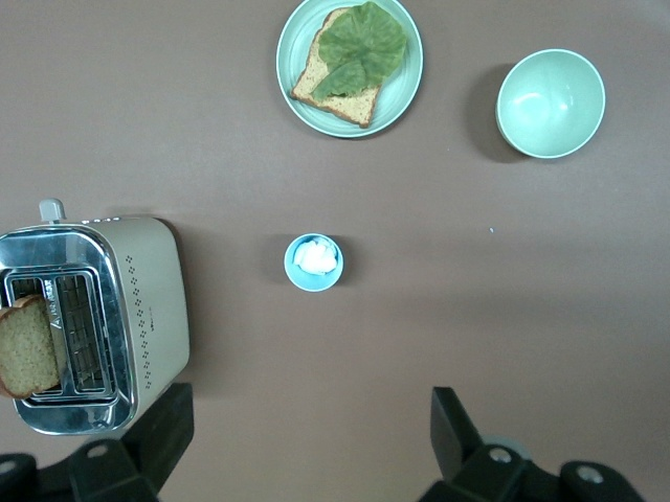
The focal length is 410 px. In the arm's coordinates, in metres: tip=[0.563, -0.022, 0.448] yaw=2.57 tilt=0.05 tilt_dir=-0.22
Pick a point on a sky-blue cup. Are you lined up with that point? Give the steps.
Sky-blue cup: at (312, 282)
Spot straight below the gripper: (347, 264)
Error right in the image ≈ -0.047 m
Error up in the image ≈ -0.018 m
Image right, in the arm's axes = (cos(yaw), sin(yaw)) = (cos(2.57), sin(2.57)) = (-0.841, 0.541)
Image up, in the arm's axes = (-sin(yaw), cos(yaw)) = (-0.541, -0.841)
Move = error right * image right + error up * image up = -0.047 * (-0.841, 0.541) + (-0.018) * (-0.541, -0.841) = (0.049, -0.010) m
New position = tip + move = (0.563, -0.022) + (0.049, -0.010) = (0.612, -0.032) m
Length of the move = sqrt(0.049^2 + (-0.010)^2) = 0.050 m
Lined up (within 0.02 m)? 0.050 >= 0.02, so no
